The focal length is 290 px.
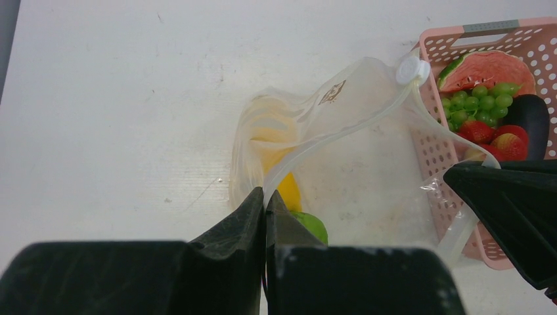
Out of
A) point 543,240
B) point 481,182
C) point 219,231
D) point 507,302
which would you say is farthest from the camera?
point 507,302

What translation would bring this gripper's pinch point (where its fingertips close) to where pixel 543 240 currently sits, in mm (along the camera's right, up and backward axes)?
(148, -26, -1)

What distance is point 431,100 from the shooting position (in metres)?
0.351

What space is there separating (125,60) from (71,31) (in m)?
0.090

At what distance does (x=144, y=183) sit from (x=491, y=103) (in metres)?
0.479

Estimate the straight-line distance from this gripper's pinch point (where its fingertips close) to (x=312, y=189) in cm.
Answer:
24.9

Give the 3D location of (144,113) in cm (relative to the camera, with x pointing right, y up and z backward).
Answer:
(-18.4, 6.6, -39.3)

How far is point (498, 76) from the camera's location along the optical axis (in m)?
0.410

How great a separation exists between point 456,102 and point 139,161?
0.444 m

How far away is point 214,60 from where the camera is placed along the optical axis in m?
0.417

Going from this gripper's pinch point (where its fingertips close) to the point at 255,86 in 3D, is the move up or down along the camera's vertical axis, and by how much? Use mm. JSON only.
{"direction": "up", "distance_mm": 126}

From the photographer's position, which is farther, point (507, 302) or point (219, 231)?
point (507, 302)

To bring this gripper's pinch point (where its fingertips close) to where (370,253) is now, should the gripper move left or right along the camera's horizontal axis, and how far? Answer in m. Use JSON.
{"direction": "right", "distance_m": 0.016}

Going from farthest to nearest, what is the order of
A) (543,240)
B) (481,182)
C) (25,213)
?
(25,213) → (481,182) → (543,240)

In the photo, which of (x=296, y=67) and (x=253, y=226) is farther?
(x=296, y=67)

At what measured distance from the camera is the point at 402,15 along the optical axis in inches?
18.09

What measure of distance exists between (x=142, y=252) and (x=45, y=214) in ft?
1.420

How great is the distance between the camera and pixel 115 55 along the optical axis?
1.332 ft

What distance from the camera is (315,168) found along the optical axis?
39.8cm

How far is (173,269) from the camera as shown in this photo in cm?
3.3

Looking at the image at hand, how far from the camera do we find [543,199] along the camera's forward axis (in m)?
0.147

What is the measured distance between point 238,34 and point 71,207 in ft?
1.088

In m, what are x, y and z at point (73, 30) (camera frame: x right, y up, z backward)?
(-0.295, 0.190, -0.408)

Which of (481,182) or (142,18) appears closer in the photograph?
(481,182)

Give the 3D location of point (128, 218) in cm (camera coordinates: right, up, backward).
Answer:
(-19.2, -7.4, -36.5)

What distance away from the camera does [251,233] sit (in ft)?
0.286

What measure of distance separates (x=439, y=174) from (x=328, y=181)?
144 mm
